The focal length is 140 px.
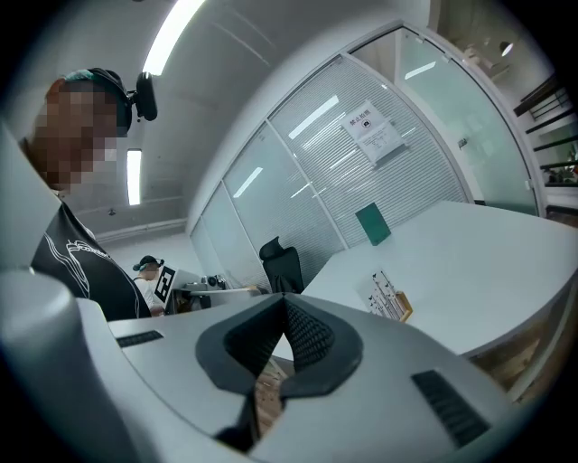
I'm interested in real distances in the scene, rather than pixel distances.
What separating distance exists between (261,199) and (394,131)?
149.0 cm

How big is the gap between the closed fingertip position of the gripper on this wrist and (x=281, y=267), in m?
1.234

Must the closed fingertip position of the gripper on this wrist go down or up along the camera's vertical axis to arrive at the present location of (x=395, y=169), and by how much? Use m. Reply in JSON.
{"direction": "up", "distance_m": 0.510}

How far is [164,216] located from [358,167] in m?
4.490

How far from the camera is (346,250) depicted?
44.47 inches

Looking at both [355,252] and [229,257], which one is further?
[229,257]

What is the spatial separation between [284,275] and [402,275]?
1.011m

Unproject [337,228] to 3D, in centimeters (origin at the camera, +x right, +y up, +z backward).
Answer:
(45.0, -0.1, -119.4)

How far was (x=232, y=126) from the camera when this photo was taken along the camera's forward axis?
1.683 metres

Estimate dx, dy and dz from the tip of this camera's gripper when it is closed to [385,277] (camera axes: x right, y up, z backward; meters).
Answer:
(0.240, -0.064, -0.169)

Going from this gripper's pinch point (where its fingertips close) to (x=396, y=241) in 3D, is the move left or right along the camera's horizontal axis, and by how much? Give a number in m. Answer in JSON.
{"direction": "right", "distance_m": 0.641}

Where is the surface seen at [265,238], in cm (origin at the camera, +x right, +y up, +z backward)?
(-27.3, -12.6, -169.1)

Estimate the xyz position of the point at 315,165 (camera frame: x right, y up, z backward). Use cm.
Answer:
(26.0, 58.0, -119.3)

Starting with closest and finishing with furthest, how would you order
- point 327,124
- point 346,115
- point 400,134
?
1. point 400,134
2. point 346,115
3. point 327,124

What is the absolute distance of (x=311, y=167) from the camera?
4.006 ft

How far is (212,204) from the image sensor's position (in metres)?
2.250

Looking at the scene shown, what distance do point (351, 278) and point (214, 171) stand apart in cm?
244.1

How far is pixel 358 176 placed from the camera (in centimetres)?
101.5

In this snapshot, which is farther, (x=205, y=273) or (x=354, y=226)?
(x=205, y=273)

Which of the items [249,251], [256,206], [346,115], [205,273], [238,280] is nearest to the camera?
[346,115]

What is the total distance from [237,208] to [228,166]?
64.9 cm

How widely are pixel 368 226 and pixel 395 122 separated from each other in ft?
2.920

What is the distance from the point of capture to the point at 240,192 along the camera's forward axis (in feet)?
5.883

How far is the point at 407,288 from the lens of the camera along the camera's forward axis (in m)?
0.320

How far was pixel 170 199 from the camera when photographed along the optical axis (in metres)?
2.723

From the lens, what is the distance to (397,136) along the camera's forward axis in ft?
2.525

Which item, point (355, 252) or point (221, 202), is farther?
point (221, 202)
